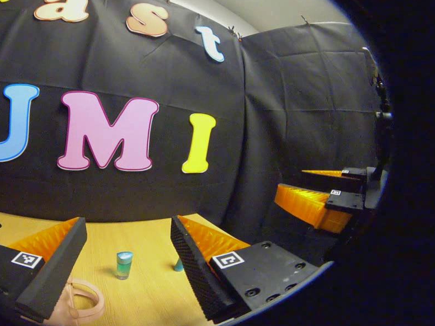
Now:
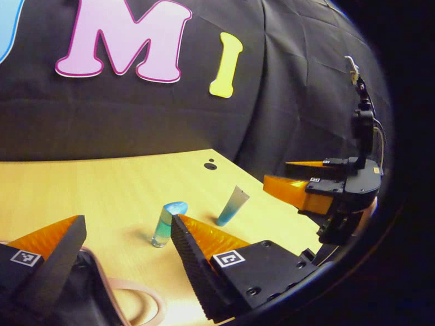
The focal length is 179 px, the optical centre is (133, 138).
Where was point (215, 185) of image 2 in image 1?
hidden
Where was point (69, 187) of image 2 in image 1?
hidden
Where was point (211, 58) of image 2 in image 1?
[181, 142]
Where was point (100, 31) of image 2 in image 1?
[85, 136]
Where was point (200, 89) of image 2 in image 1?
[173, 170]
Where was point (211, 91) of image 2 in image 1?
[184, 170]
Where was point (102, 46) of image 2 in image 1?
[88, 148]
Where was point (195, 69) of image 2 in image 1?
[166, 155]
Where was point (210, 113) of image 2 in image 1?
[186, 187]
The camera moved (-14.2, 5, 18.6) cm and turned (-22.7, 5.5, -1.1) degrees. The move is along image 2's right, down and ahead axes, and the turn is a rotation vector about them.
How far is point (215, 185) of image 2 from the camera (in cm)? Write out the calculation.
Same point in image 1: hidden, so can't triangulate
Estimated depth ~ 56.5 cm
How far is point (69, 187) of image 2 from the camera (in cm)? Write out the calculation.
Same point in image 1: hidden, so can't triangulate
Estimated depth ~ 47.2 cm
